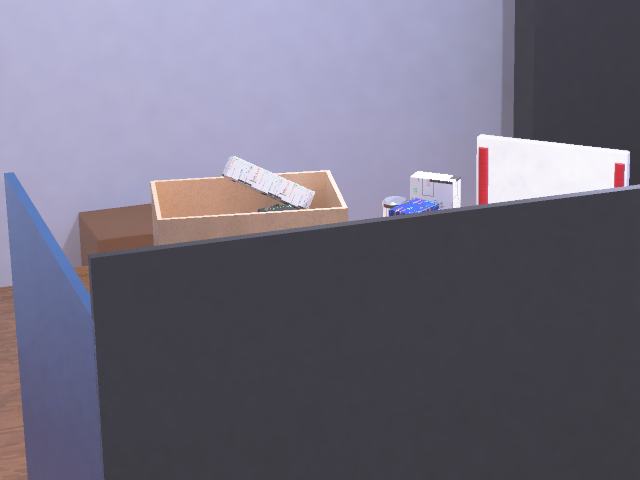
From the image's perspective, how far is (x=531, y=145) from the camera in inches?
203.27

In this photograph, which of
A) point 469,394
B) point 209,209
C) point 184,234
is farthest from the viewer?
point 209,209

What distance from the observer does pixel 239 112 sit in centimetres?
671.7

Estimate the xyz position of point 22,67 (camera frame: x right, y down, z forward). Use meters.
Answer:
(-0.982, -0.569, 6.417)

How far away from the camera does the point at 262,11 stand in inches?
261.03

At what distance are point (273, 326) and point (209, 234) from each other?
59.9 centimetres

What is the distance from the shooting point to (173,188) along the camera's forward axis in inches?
160.90

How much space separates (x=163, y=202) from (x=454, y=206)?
0.613 m

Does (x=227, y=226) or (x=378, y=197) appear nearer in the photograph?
(x=227, y=226)

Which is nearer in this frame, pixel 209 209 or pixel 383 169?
pixel 209 209

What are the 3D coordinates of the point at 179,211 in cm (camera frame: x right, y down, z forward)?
(-29.7, -6.0, 410.5)

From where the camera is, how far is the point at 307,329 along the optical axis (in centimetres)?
332.6

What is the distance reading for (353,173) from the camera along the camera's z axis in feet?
22.738

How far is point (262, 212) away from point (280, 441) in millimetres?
640

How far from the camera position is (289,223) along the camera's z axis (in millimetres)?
3880

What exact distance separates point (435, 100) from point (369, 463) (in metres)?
3.626

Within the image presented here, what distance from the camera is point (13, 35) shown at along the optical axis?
20.913 ft
